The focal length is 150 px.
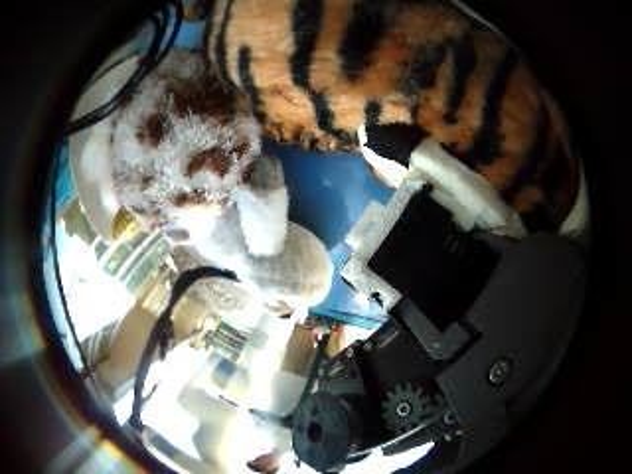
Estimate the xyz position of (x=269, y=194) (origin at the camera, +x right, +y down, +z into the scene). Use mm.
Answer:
(-21, -18, 69)

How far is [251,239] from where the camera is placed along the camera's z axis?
0.084 metres

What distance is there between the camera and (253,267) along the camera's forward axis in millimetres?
91

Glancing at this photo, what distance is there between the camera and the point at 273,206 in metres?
0.073

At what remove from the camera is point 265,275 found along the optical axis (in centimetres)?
8.8

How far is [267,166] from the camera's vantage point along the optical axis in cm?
6.7

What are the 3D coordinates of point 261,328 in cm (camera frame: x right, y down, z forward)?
(-13.0, 23.9, 32.1)

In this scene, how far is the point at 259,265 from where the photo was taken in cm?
9.1

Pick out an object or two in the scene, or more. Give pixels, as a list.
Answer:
- striped tiger plush [395, 60]

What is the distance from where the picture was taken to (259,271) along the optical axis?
89 mm

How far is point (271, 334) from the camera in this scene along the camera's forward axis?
1.037 feet
